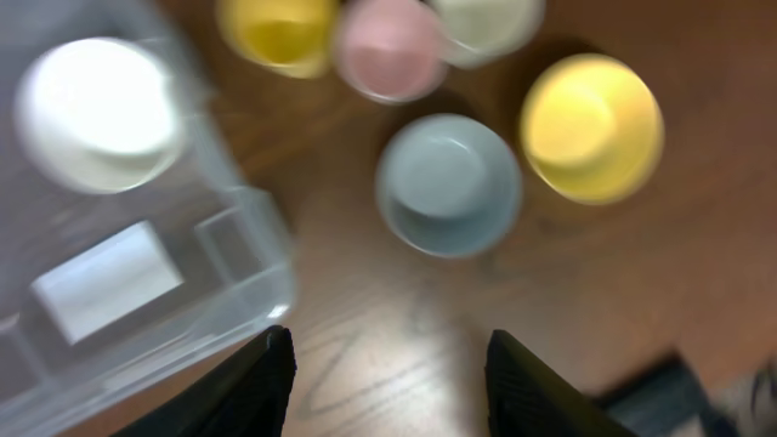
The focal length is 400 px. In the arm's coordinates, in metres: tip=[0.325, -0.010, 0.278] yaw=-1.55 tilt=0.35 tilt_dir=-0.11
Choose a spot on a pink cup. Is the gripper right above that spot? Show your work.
Pink cup: pixel (390, 41)
Going straight down, the gripper lands at: (372, 229)
Offset right in the picture ≈ 0.013 m
Offset up in the picture ≈ 0.156 m
Picture right, in the arm's axes = (cos(yaw), sin(yaw)) = (cos(-1.55), sin(-1.55)) = (0.021, -1.000)
Picture up, in the arm's axes = (-sin(yaw), cos(yaw)) = (1.000, 0.021)
Move = offset right · picture right + offset up · picture up = 0.013 · (0.021, -1.000) + 0.156 · (1.000, 0.021) = (0.156, -0.010) m
Target = tip + move = (0.325, -0.010) + (0.156, -0.010) = (0.481, -0.020) m
Distance to move = √(0.156² + (-0.010)²) = 0.156 m
Lined up (within 0.02 m)? 0.156 ≥ 0.02, so no
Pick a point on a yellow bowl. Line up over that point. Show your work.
Yellow bowl: pixel (591, 121)
Going straight down, the gripper lands at: (372, 229)
Offset right in the picture ≈ 0.212 m
Offset up in the picture ≈ 0.106 m
Picture right, in the arm's axes = (cos(yaw), sin(yaw)) = (cos(-1.55), sin(-1.55)) = (0.021, -1.000)
Picture up, in the arm's axes = (-sin(yaw), cos(yaw)) = (1.000, 0.021)
Move = offset right · picture right + offset up · picture up = 0.212 · (0.021, -1.000) + 0.106 · (1.000, 0.021) = (0.110, -0.210) m
Target = tip + move = (0.325, -0.010) + (0.110, -0.210) = (0.435, -0.220) m
Distance to move = √(0.110² + (-0.210)²) = 0.237 m
Already lined up (within 0.02 m)? 0.237 ≥ 0.02, so no
